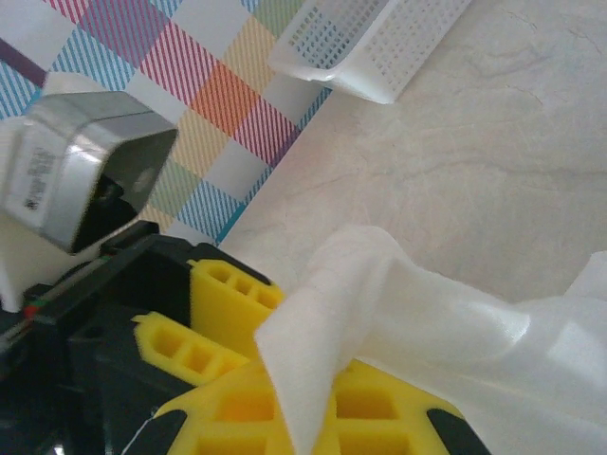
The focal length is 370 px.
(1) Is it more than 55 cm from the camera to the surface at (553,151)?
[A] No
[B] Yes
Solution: [A] No
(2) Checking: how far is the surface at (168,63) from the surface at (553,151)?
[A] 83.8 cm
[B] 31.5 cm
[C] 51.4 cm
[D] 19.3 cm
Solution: [C] 51.4 cm
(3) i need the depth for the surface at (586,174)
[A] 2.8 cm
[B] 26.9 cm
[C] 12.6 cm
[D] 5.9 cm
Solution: [B] 26.9 cm
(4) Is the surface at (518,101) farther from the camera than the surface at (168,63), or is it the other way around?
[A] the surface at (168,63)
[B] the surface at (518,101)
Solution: [A] the surface at (168,63)
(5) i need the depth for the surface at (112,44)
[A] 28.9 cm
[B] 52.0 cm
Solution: [B] 52.0 cm
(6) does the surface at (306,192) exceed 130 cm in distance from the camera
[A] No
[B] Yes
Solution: [A] No
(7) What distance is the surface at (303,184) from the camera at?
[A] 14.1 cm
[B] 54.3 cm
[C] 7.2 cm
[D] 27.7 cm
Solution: [B] 54.3 cm
